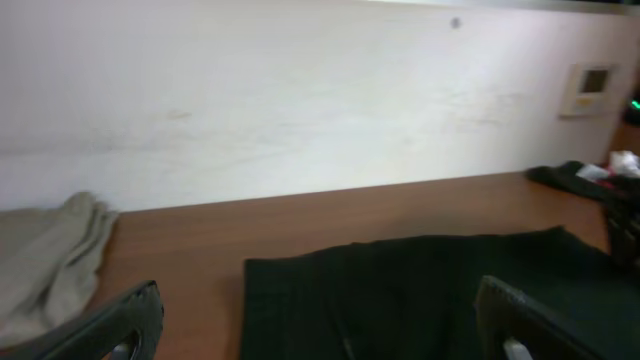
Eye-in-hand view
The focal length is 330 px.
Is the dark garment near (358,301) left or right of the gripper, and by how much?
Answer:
45 millimeters to the right or so.
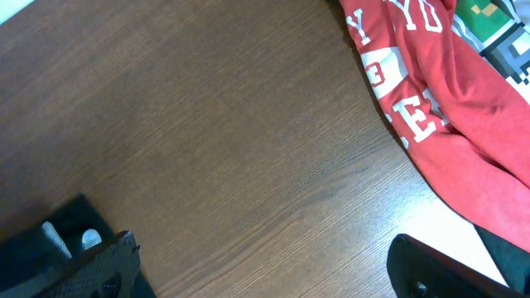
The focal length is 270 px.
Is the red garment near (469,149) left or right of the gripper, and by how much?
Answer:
230 millimeters to the right or so.
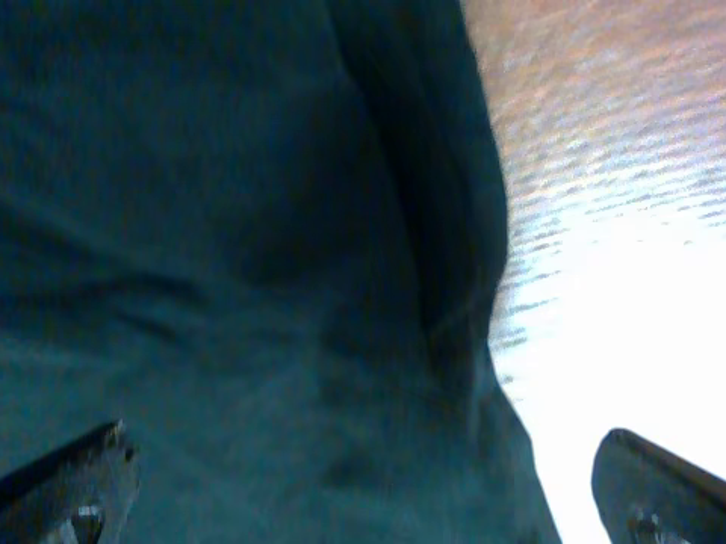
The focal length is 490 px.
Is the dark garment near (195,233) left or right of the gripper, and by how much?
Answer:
41 millimeters to the left or so.
